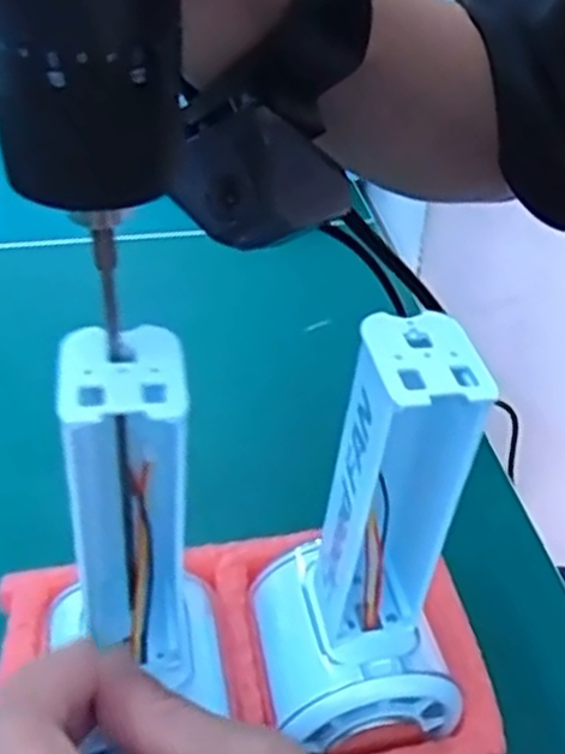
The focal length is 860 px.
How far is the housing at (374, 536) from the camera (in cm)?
22.8
